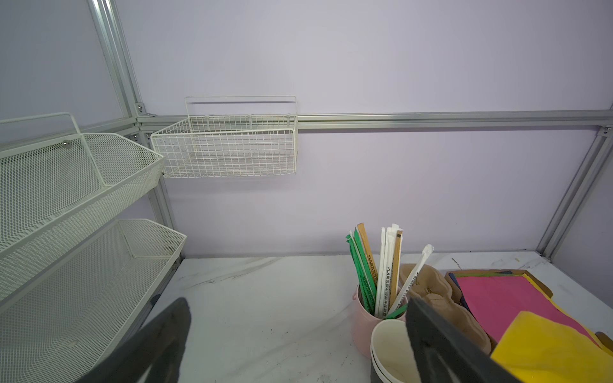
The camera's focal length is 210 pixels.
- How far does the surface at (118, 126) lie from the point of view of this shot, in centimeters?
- 46.2 centimeters
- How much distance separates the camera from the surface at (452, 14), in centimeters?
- 45.6 centimeters
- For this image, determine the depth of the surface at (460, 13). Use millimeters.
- 455 millimeters
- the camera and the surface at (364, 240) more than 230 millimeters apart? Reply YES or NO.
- YES
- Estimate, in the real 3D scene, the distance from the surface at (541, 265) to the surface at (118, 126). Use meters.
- 1.158 meters
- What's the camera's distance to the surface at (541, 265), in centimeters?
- 63.1 centimeters
